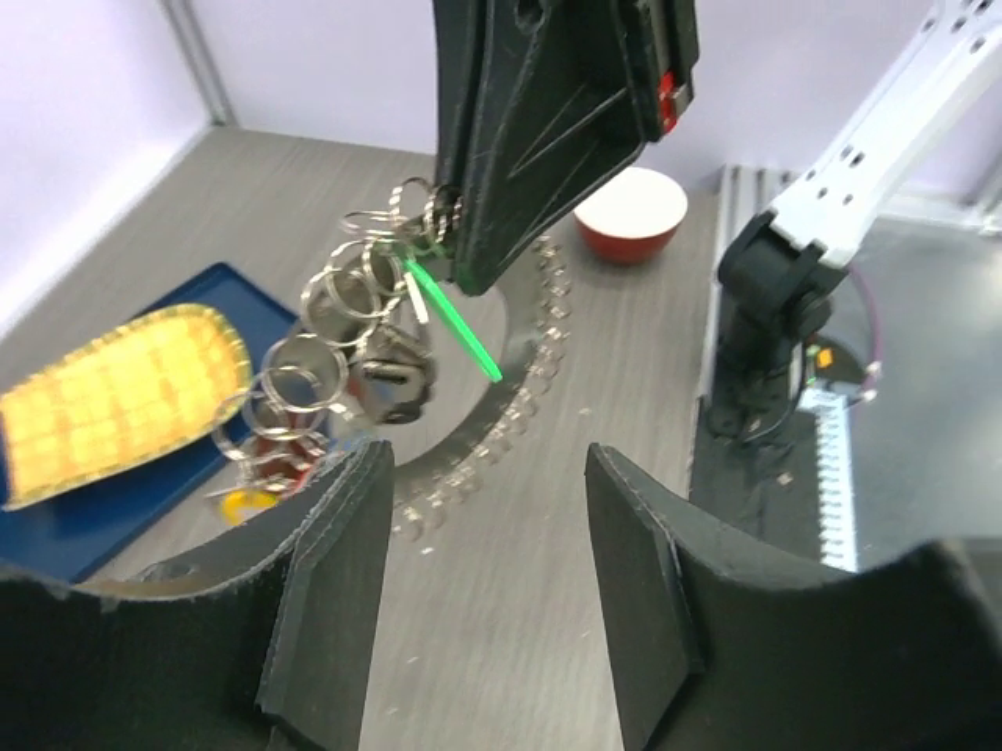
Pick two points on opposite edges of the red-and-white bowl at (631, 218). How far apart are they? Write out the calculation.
Real span ≈ 11.7 cm
Opposite edges: (591, 250), (677, 183)
Span in the image = √((677 − 591)² + (250 − 183)²) = 109 px
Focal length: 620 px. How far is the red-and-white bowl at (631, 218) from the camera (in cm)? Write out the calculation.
Distance from the camera = focal length × real span / span in the image = 620 × 11.7 / 109 = 66.6 cm
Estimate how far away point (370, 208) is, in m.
0.743
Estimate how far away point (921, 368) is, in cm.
57.2
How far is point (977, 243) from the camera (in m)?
0.672
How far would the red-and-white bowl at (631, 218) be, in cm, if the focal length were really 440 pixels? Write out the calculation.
Distance from the camera = focal length × real span / span in the image = 440 × 11.7 / 109 = 47.2 cm
